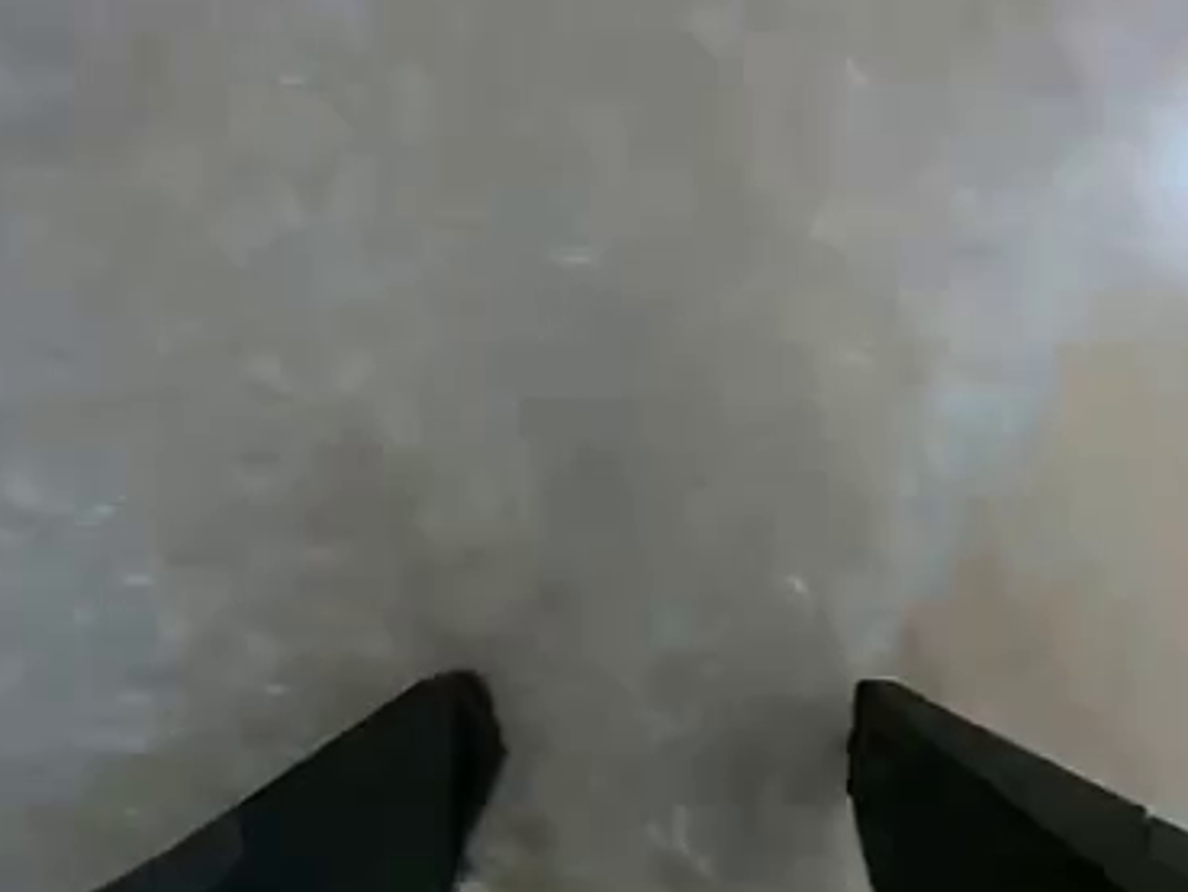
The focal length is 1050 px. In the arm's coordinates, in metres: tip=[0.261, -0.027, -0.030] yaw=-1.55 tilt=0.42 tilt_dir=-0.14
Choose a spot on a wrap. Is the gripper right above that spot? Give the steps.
Wrap: pixel (622, 465)
Spot straight below the gripper: (691, 741)
Error right in the picture: about -0.008 m
Error up in the picture: about 0.028 m
Picture right, in the arm's axes = (cos(yaw), sin(yaw)) = (cos(-1.55), sin(-1.55)) = (0.021, -1.000)
Picture up, in the arm's axes = (-sin(yaw), cos(yaw)) = (1.000, 0.021)
Move = error right * picture right + error up * picture up = -0.008 * (0.021, -1.000) + 0.028 * (1.000, 0.021) = (0.028, 0.009) m
Target = tip + move = (0.261, -0.027) + (0.028, 0.009) = (0.289, -0.018) m
Distance to move = sqrt(0.028^2 + 0.009^2) = 0.029 m
Lined up (within 0.02 m)? 0.029 >= 0.02, so no
